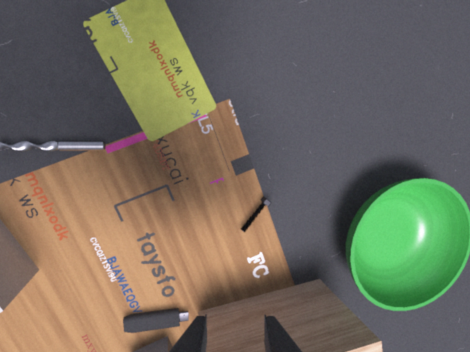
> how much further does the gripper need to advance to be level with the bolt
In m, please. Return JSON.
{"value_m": 0.098}
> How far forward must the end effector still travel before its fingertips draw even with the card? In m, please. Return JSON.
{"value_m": 0.086}
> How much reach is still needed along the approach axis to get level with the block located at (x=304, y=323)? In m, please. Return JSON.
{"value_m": 0.065}
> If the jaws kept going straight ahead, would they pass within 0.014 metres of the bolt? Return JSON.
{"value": false}
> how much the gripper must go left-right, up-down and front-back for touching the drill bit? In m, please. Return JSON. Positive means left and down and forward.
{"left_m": 0.118, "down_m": -0.083, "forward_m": 0.070}
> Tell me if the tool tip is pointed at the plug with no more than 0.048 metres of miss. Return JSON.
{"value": false}
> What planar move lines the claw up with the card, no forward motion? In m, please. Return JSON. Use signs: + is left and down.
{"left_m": 0.057, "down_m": -0.137}
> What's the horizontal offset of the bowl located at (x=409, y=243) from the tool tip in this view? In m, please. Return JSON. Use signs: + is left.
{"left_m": -0.153}
